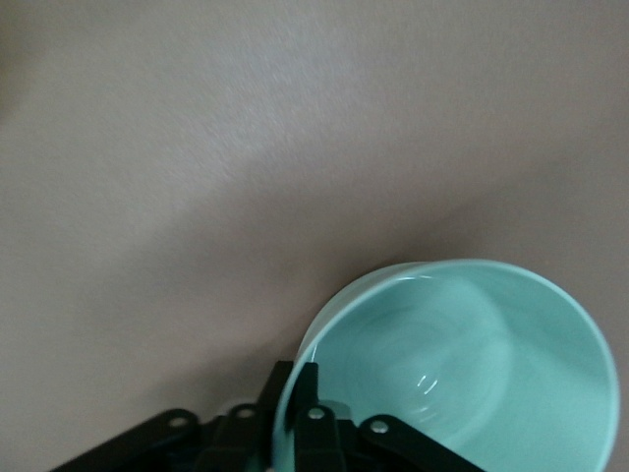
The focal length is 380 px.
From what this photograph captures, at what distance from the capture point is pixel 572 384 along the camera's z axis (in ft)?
0.47

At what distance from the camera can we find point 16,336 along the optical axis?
6.02 inches

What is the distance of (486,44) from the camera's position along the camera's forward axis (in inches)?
5.74

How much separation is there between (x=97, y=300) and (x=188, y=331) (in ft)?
0.12

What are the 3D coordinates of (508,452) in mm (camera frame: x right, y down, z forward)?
(79, 88, 156)

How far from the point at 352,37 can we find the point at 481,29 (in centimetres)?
5.0

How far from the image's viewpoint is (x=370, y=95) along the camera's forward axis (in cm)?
14.6

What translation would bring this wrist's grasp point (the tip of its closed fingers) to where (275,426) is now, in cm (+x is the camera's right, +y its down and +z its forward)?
(-0.3, -0.3, -4.3)

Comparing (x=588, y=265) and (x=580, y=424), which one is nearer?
(x=580, y=424)

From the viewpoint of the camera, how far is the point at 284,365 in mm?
158

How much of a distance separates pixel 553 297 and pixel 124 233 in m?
0.17

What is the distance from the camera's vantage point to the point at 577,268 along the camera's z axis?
16.4 cm

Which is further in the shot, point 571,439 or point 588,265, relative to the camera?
point 588,265

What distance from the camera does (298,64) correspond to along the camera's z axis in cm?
14.3

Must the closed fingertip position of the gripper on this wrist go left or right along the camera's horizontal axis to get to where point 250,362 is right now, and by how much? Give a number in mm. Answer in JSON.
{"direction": "left", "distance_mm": 18}

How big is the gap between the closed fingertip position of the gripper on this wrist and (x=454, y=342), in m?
0.07

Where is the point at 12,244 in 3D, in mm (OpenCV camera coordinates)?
(-119, 2, 147)

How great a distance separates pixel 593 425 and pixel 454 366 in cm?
5.2

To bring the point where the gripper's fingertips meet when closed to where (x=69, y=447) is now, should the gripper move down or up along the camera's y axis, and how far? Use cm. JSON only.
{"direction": "down", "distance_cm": 2.7}

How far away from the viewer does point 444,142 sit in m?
0.15

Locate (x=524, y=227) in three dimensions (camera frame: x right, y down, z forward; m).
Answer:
(0.087, -0.005, 0.159)

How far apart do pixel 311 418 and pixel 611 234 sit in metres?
0.15

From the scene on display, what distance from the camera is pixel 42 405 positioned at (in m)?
0.16

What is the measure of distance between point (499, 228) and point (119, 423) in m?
0.18
